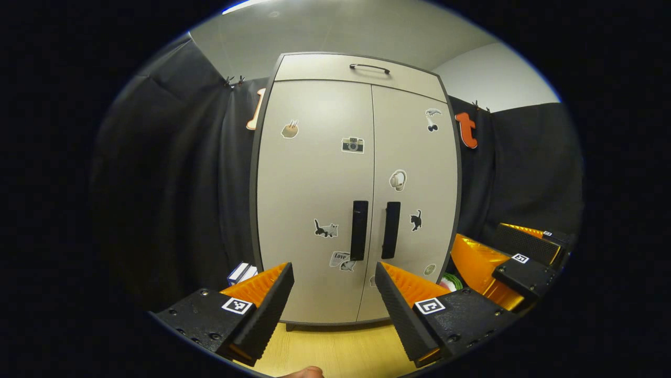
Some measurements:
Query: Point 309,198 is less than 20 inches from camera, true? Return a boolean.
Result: True
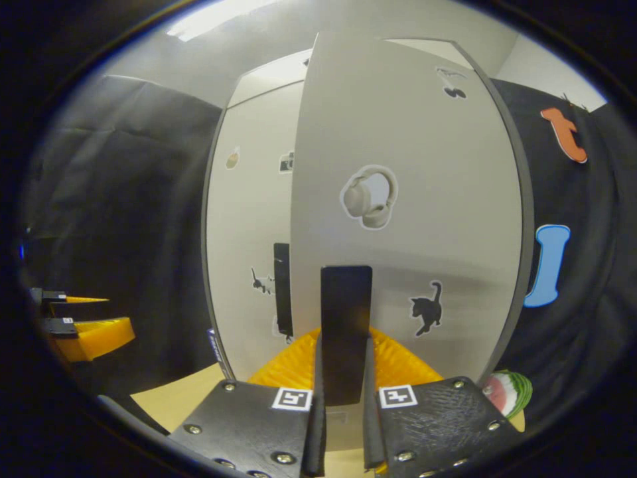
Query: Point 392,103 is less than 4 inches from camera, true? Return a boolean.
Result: False
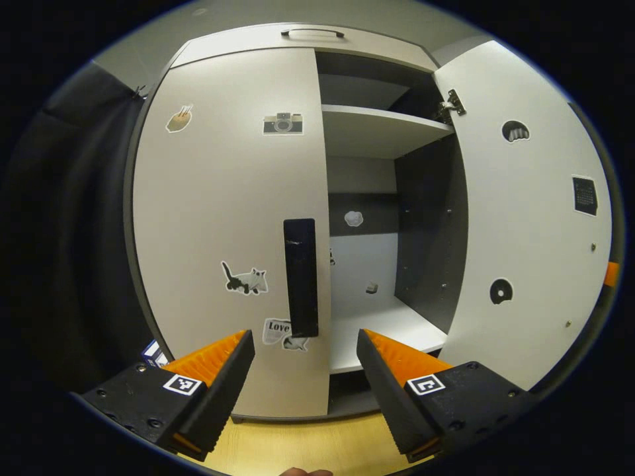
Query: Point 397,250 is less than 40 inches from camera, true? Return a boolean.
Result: True
